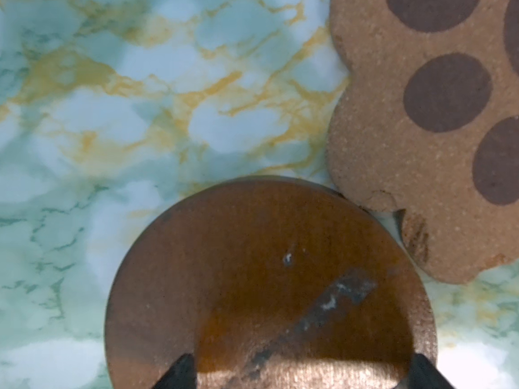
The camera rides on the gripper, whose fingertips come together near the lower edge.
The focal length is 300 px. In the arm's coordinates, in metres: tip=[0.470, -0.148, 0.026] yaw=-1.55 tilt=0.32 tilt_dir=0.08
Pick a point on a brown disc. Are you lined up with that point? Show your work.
Brown disc: pixel (269, 301)
Where the gripper would land: (294, 363)
Offset right in the image ≈ -0.008 m
Offset up in the image ≈ 0.020 m
Image right, in the arm's axes = (cos(yaw), sin(yaw)) = (cos(-1.55), sin(-1.55)) = (0.021, -1.000)
Image up, in the arm's axes = (-sin(yaw), cos(yaw)) = (1.000, 0.021)
Move = offset right × image right + offset up × image up = -0.008 × (0.021, -1.000) + 0.020 × (1.000, 0.021) = (0.020, 0.008) m
Goal = tip + move = (0.470, -0.148) + (0.020, 0.008) = (0.490, -0.140) m
Distance to move = √(0.020² + 0.008²) = 0.022 m
Lined up (within 0.02 m)? 0.022 ≥ 0.02, so no
